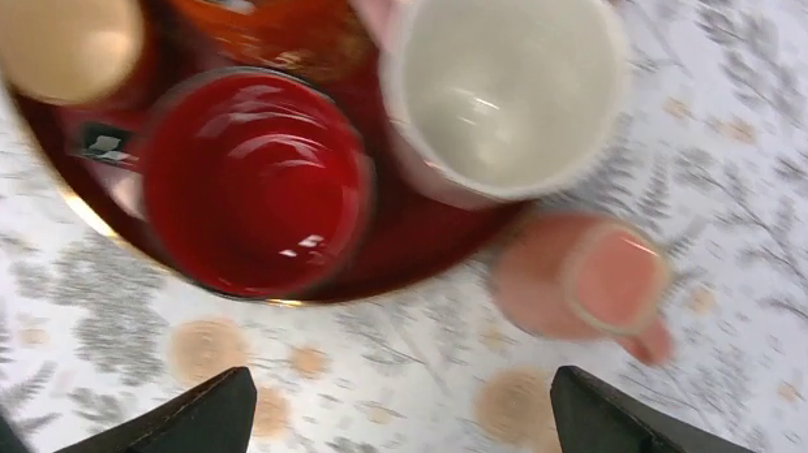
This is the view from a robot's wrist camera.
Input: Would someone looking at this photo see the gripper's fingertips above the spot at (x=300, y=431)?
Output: Yes.
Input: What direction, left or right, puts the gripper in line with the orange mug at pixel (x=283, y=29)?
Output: Left, judging by the image.
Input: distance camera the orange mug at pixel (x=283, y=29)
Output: Its depth is about 0.231 meters.
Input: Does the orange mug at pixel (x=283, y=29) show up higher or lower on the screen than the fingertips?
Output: The orange mug at pixel (x=283, y=29) is higher in the photo.
